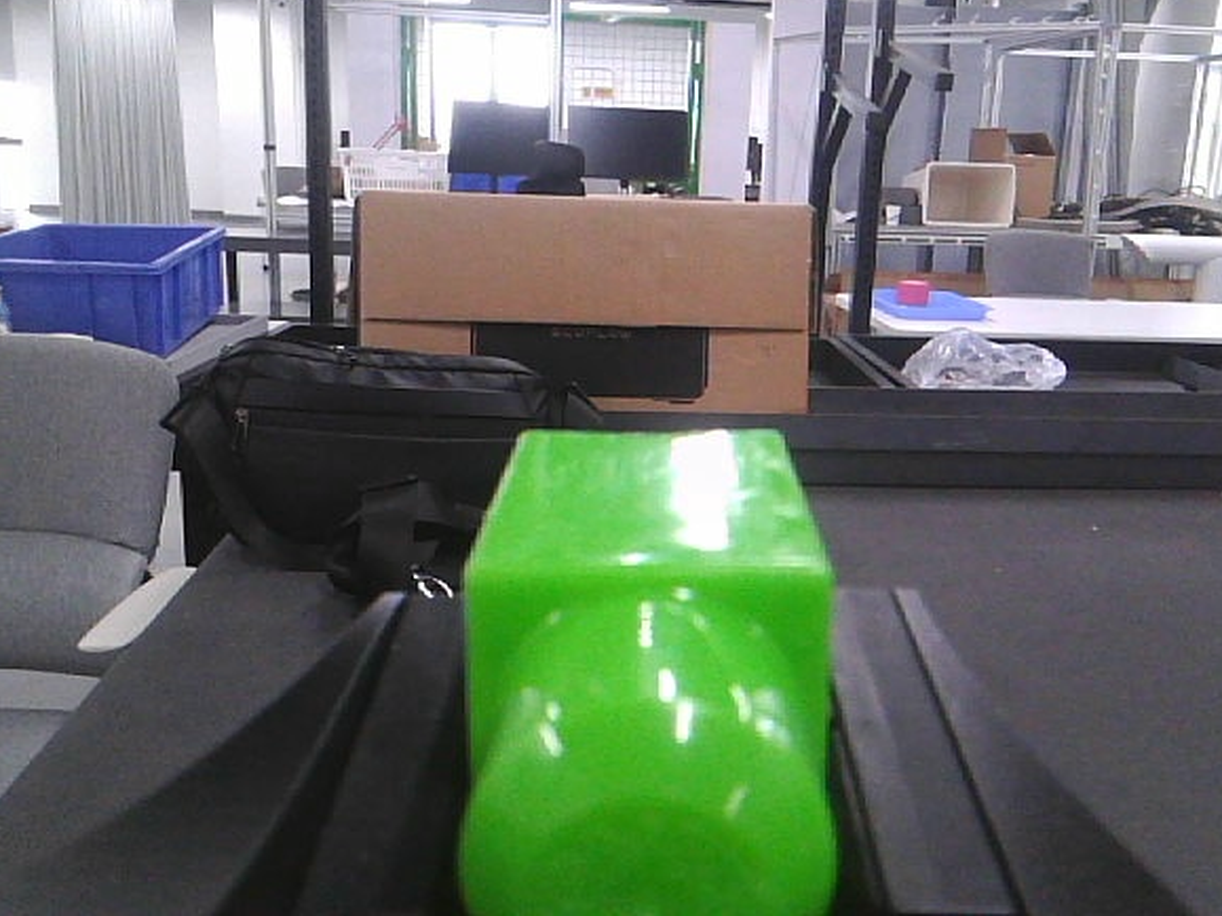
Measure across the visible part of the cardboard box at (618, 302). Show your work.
Actual size ≈ 44.5 cm
Edge pixels: (360, 296), (807, 307)
Size in pixels = sqrt((807 - 360)^2 + (307 - 296)^2) = 447 px
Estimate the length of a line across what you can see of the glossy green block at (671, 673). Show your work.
Actual size ≈ 2.9 cm
Edge pixels: (469, 673), (828, 673)
Size in pixels = 828 - 469 = 359 px
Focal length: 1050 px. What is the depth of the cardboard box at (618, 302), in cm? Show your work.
Depth = focal length * actual size / size in pixels = 1050 * 44.5 / 447 = 104.5 cm
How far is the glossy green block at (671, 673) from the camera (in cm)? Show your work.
Depth = focal length * actual size / size in pixels = 1050 * 2.9 / 359 = 8.5 cm
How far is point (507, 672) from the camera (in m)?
0.08
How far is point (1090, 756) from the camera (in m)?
0.61
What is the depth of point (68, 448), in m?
1.24
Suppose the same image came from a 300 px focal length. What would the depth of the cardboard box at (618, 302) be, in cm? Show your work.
Depth = focal length * actual size / size in pixels = 300 * 44.5 / 447 = 29.9 cm
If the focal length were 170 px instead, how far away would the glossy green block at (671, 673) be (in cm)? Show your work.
Depth = focal length * actual size / size in pixels = 170 * 2.9 / 359 = 1.4 cm
